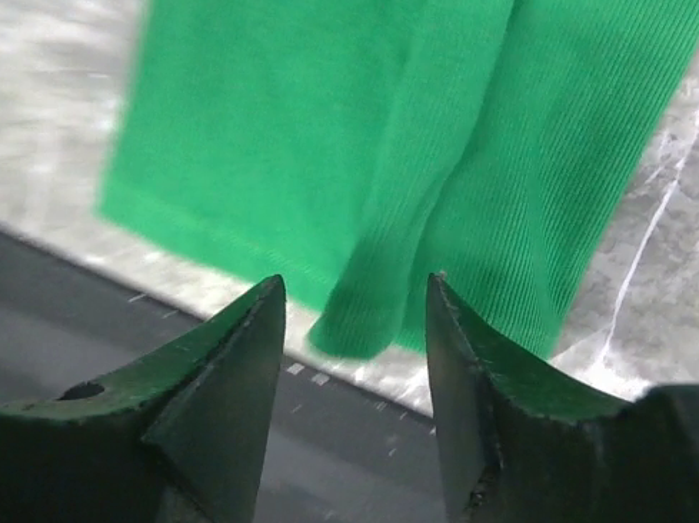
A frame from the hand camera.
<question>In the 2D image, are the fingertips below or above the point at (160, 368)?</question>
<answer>The fingertips appear above the point at (160, 368) in the 2D image.</answer>
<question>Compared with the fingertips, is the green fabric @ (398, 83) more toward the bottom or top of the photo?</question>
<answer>The green fabric @ (398, 83) is nearer the top of the photo than the fingertips.</answer>
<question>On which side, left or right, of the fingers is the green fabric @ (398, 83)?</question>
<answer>Hmm, right.</answer>
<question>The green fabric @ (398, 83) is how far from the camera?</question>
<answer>0.18 m.</answer>
